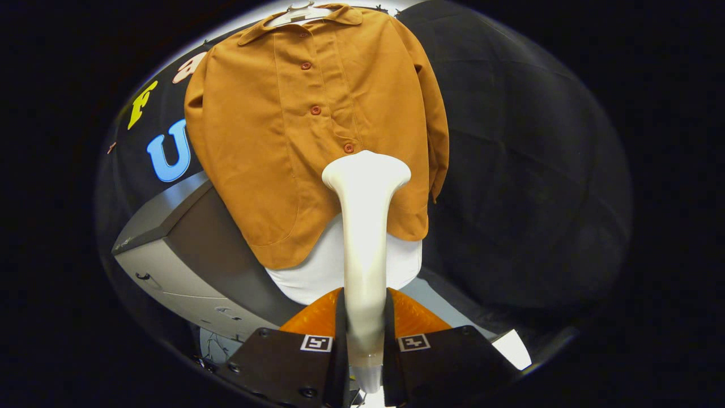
For the log: distance between the white garment at pixel (317, 272) and the orange-brown button shirt at pixel (294, 136)?
Answer: 301 mm
Which lies at a shorter distance from the camera: the orange-brown button shirt at pixel (294, 136) or the white garment at pixel (317, 272)?
Answer: The orange-brown button shirt
Which would the camera see as farther away: the point at (464, 141) or the point at (241, 149)?
Answer: The point at (464, 141)
Distance of the point at (350, 147) from the lens?
Answer: 264 mm
What is the true 3D distance from the point at (464, 141) to the point at (458, 243)?
Answer: 514 mm
How far off is the point at (458, 243) from whoever took this picture?
Answer: 778 mm
What's the as-the-crow-flies distance from the point at (467, 206) to the point at (241, 149)?
Answer: 748 mm
